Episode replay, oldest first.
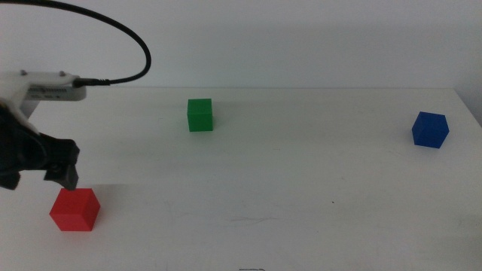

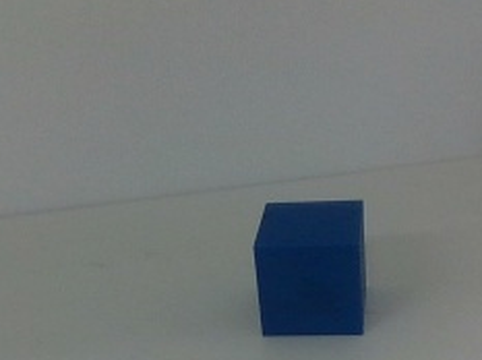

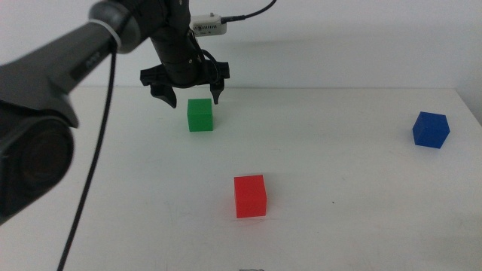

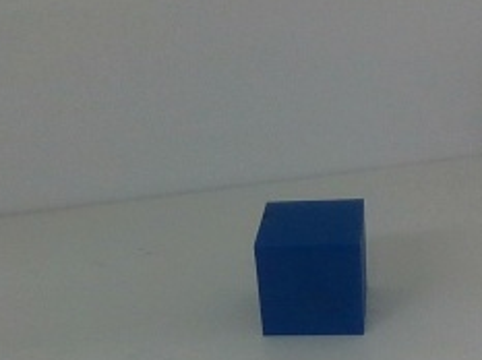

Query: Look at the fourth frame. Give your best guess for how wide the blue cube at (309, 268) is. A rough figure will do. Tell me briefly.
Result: To fit around the blue cube at (309, 268), the fingers should spread 50mm.
